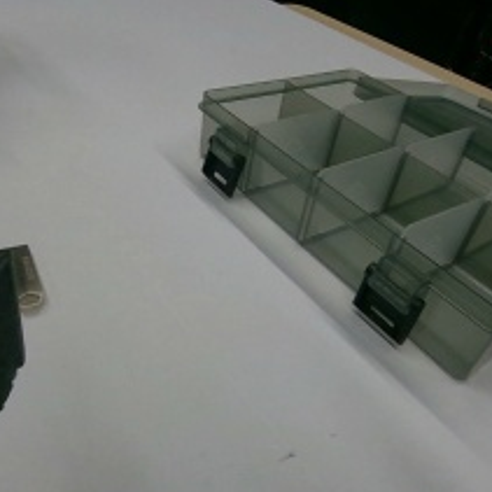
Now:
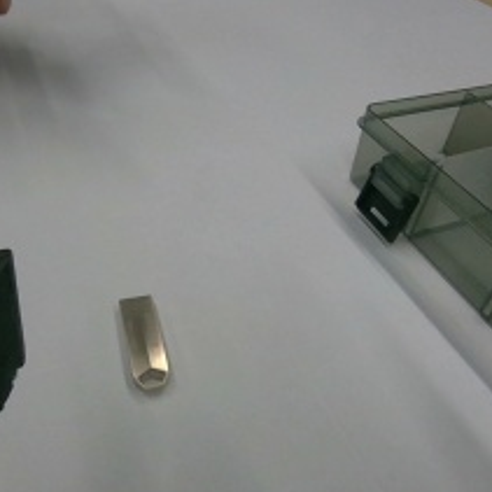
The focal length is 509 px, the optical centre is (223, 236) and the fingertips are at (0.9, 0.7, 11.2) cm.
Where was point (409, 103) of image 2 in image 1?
[239, 90]
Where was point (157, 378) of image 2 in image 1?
[33, 301]
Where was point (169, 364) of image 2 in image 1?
[43, 291]
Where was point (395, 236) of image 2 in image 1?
[232, 191]
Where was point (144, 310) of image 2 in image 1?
[22, 254]
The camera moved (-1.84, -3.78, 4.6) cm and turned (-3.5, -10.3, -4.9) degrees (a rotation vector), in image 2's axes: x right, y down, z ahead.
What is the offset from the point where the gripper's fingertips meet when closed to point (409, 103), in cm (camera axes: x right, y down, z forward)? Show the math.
Match in image 1: (239, 90)
Lens distortion: small
With the camera's turn undone = (239, 90) rotated by (3.5, 10.3, 4.9) degrees = (348, 58)
Shift in x = 348 − 409 = -61 px
Pixels from centre = 348 − 223 = 125 px
Depth = (focal length × move right − pixels from centre × move ahead) ÷ shift = (509 × (-1.84) − 125 × 4.6) ÷ (-61) = (-936.56 − 575) ÷ (-61) = -1511.56 ÷ (-61) = 24.8 cm
Right of the camera = (x − centre x) × depth ÷ focal length = (409 − 223) × 24.8 ÷ 509 = 9.1 cm
Down from the camera = (y − centre y) × depth ÷ focal length = (103 − 236) × 24.8 ÷ 509 = -6.5 cm
From the fingertips = (right, down, depth) − fingertips = (9.1, -6.5, 24.8) − (0.9, 0.7, 11.2) = (8.2, -7.2, 13.6) cm
Between the fingers? no
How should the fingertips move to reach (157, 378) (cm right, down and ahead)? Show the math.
Match in image 1: (33, 301)
Lens distortion: small
With the camera's turn undone = (33, 301) rotated by (3.5, 10.3, 4.9) degrees = (129, 255)
Shift in y = 255 − 378 = -123 px
Pixels from centre = 255 − 236 = 19 px
Depth = (focal length × move down − pixels from centre × move ahead) ÷ shift = (509 × (-3.78) − 19 × 4.6) ÷ (-123) = (-1924.02 − 87.4) ÷ (-123) = -2011.42 ÷ (-123) = 16.4 cm
Right of the camera = (x − centre x) × depth ÷ focal length = (157 − 223) × 16.4 ÷ 509 = -2.1 cm
Down from the camera = (y − centre y) × depth ÷ focal length = (378 − 236) × 16.4 ÷ 509 = 4.6 cm
From the fingertips = (right, down, depth) − fingertips = (-2.1, 4.6, 16.4) − (0.9, 0.7, 11.2) = (-3.0, 3.9, 5.2) cm
Between the fingers? no
